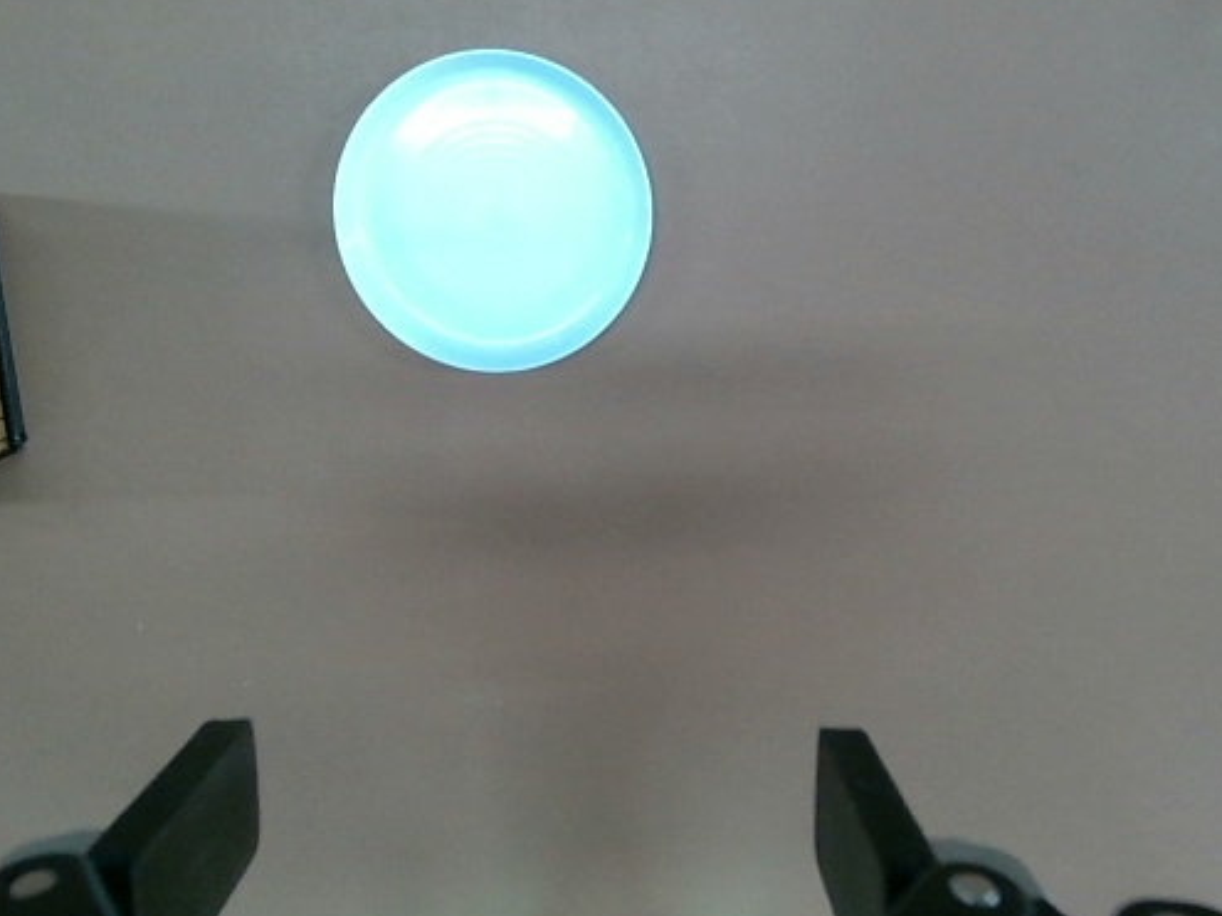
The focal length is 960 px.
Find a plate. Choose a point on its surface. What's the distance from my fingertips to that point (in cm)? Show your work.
Where the fingertips would meet: pixel (545, 751), depth ~ 16.4 cm
Plate: pixel (490, 183), depth ~ 56.7 cm
Ahead = object depth - fingertip depth = 56.7 - 16.4 = 40.3 cm
Right of the fingertips ~ -6.0 cm
Down from the fingertips ~ -19.0 cm
Total distance = sqrt(ahead**2 + right**2 + down**2) = sqrt(40.3**2 + (-6.0)**2 + (-19.0)**2) = 45.0 cm
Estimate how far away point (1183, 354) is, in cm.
60.9
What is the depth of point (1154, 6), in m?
0.56
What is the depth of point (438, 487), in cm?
61.1
